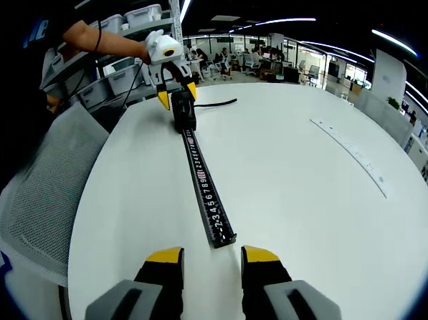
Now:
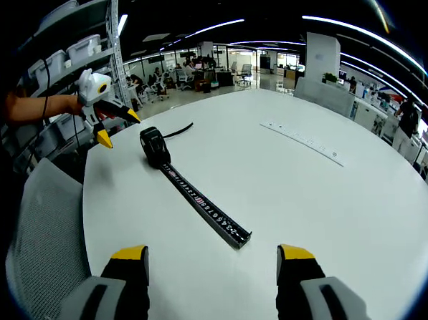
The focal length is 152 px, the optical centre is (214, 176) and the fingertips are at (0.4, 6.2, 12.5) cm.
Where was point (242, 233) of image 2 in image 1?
[226, 231]
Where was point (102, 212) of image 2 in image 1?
[113, 164]
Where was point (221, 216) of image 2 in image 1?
[215, 201]
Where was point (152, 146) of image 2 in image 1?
[179, 108]
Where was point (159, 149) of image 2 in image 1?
[184, 112]
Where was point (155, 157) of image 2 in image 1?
[180, 120]
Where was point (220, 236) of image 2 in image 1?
[202, 224]
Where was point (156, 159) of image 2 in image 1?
[181, 123]
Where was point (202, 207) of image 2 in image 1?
[200, 183]
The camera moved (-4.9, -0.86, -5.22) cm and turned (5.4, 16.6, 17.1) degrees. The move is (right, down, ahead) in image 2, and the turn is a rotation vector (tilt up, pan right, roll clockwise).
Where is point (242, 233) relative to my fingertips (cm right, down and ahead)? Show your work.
Match in image 1: (226, 231)
Lens distortion: small
Without the rotation = (226, 231) rotated by (-5.4, -16.6, -17.1) degrees = (200, 248)
Shift in x = 200 - 242 = -42 px
Pixels from centre = 200 - 214 = -14 px
Depth = (focal length * move right - pixels from centre * move ahead) / shift = (152 * (-4.9) - (-14) * (-5.22)) / (-42) = (-744.8 - 73.08) / (-42) = -817.88 / (-42) = 19.5 cm
Right of the camera: about 3.9 cm
Down from the camera: about 7.9 cm
Offset = (right, down, depth) - fingertips = (3.9, 7.9, 19.5) - (0.4, 6.2, 12.5) = (3.5, 1.7, 7.0) cm
Would the fingertips close on that exact spot? no
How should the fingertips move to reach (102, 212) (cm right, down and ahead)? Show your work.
Match in image 1: (113, 164)
Lens distortion: significant, but it mostly cancels in the depth
Without the rotation = (113, 164) rotated by (-5.4, -16.6, -17.1) degrees = (35, 224)
Shift in x = 35 - 102 = -67 px
Pixels from centre = 35 - 214 = -179 px
Depth = (focal length * move right - pixels from centre * move ahead) / shift = (152 * (-4.9) - (-179) * (-5.22)) / (-67) = (-744.8 - 934.38) / (-67) = -1679.18 / (-67) = 25.1 cm
Right of the camera: about -23.4 cm
Down from the camera: about 7.7 cm
Offset = (right, down, depth) - fingertips = (-23.4, 7.7, 25.1) - (0.4, 6.2, 12.5) = (-23.8, 1.5, 12.6) cm
Would the fingertips close on that exact spot? no
